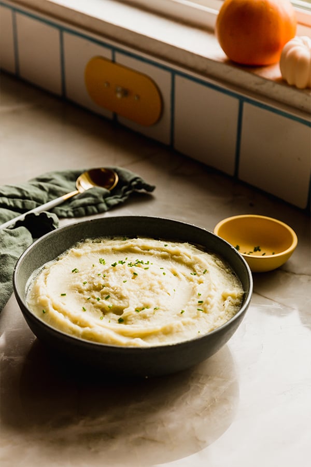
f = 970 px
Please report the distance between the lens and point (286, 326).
Depth: 37.6 inches.
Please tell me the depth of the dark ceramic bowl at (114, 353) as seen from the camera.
The camera is 32.2 inches from the dark ceramic bowl at (114, 353).
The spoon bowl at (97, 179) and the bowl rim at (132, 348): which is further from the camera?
Looks like the spoon bowl.
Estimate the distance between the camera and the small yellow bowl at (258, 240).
Approximately 42.6 inches.
